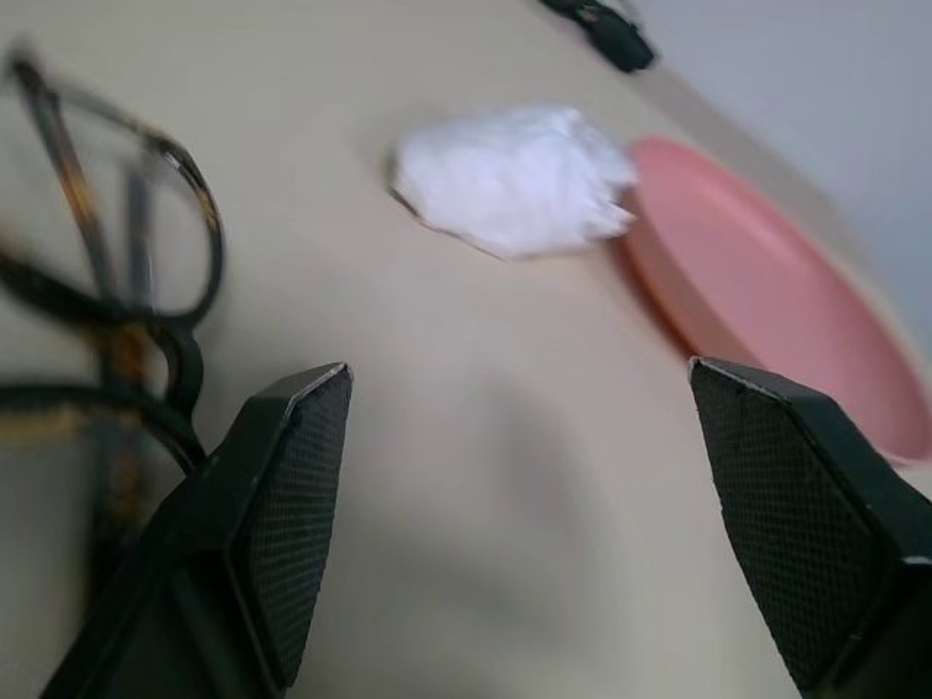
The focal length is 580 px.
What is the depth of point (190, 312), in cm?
12.1
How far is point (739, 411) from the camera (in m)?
0.09
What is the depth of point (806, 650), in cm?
6.8
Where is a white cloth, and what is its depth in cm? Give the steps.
Pixel: (526, 181)
Opposite edges: (505, 111), (524, 255)
Apparent size = sqrt((524 - 505)^2 + (255 - 111)^2) = 145 px
Real size: about 5.1 cm
Distance = focal length * real size / apparent size = 580 * 5.1 / 145 = 20.4 cm
